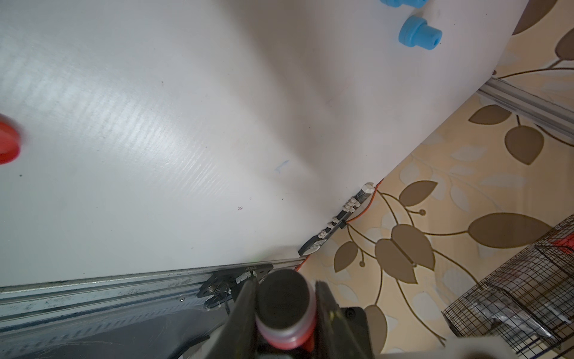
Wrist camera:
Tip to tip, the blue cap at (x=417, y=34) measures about 42 millimeters.
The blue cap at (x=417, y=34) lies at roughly 219 millimeters from the camera.
